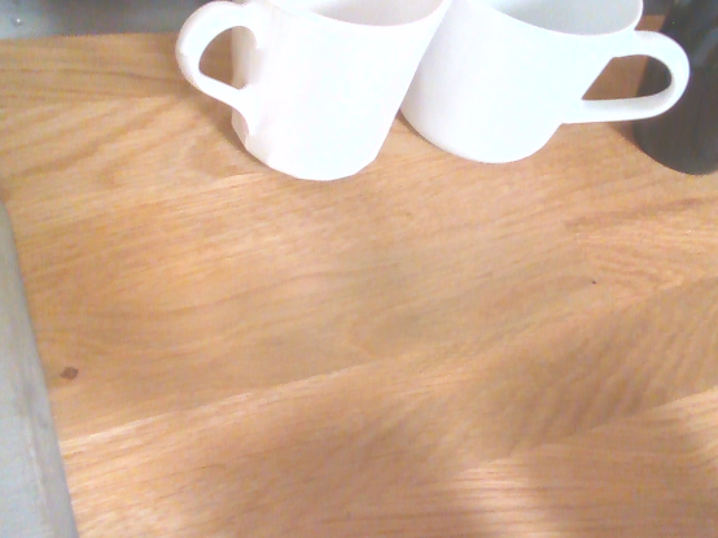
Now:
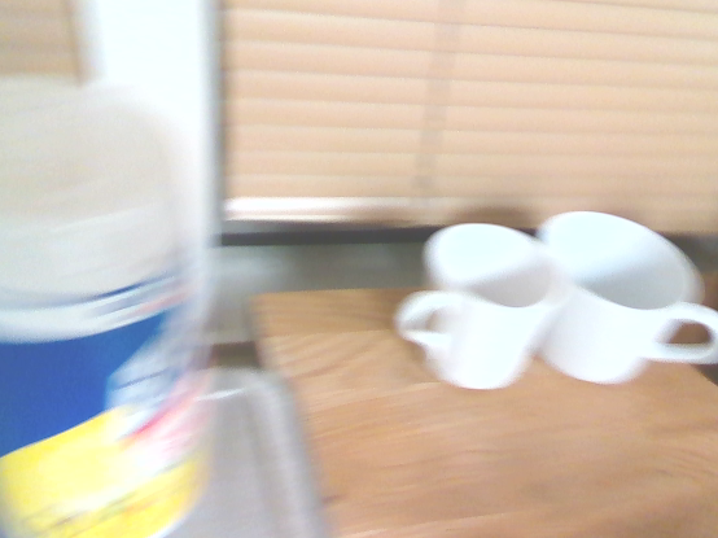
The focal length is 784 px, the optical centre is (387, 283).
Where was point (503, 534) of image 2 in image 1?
[356, 398]
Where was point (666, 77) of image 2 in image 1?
out of view
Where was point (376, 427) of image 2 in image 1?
[149, 250]
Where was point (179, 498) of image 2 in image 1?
out of view
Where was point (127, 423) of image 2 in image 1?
out of view
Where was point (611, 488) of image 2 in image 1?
[515, 310]
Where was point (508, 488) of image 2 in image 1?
[364, 326]
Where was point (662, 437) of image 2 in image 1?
[584, 232]
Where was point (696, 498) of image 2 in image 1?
[632, 313]
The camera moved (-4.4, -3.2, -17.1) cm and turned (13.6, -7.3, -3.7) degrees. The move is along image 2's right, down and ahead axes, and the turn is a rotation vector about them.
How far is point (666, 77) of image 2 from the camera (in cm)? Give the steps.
Match in image 1: out of view, so can't triangulate
Estimated depth ≈ 60.1 cm
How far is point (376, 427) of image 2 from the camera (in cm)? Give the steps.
Match in image 1: (149, 250)
Lens distortion: small
With the camera's turn undone = (149, 250) rotated by (-13.6, 7.3, 3.7) degrees = (249, 424)
Disparity in x = 249 - 376 = -127 px
Pixels from centre = 249 - 387 = -138 px
Depth = (focal length × move right - pixels from centre × move ahead) / disparity = (784 × (-4.4) - (-138) × (-17.1)) / (-127) = (-3449.6 - 2359.8) / (-127) = -5809.4 / (-127) = 45.7 cm
